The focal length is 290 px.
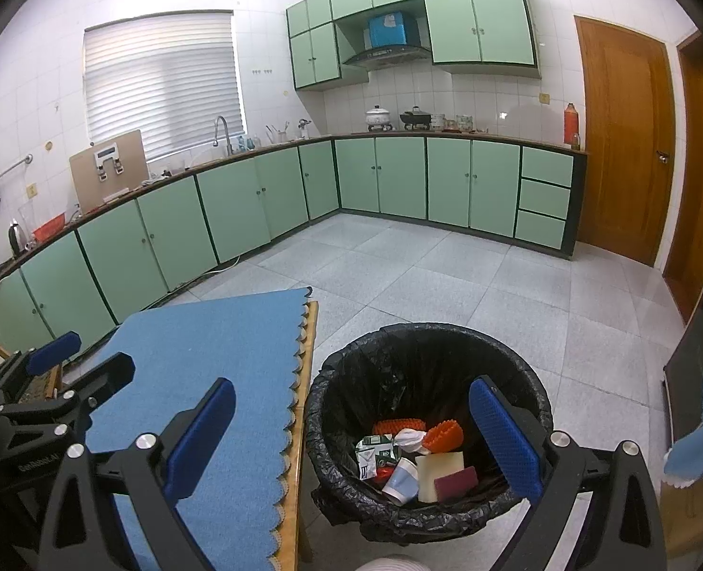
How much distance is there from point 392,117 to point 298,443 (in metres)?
2.943

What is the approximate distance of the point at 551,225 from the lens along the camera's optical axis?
65.18 inches

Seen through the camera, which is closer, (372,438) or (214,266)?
(372,438)

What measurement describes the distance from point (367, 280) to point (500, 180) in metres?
1.191

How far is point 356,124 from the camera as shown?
2.836 meters

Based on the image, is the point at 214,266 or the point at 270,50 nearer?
the point at 214,266

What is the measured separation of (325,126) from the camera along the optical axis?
9.965 feet

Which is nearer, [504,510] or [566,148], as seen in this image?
[504,510]

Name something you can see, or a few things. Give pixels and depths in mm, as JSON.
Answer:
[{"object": "paper cup", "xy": [401, 479], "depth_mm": 422}, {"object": "green-white carton", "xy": [372, 456], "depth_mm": 418}, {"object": "black bag", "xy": [352, 380], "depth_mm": 432}, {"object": "blue cloth", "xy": [218, 351], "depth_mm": 504}, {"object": "cream block", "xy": [436, 470], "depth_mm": 420}]

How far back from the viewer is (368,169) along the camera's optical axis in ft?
7.960

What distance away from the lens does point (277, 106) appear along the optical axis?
2480 mm

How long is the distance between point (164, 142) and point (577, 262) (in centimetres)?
326.7

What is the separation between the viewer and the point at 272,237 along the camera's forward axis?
2274 millimetres

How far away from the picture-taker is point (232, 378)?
44.2 centimetres

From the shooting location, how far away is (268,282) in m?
1.790

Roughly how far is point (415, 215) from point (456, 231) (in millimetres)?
375

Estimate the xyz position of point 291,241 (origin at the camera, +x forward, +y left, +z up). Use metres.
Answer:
(2.354, 0.494, 0.367)

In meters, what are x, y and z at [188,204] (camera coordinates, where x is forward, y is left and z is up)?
(1.647, 1.071, 0.541)
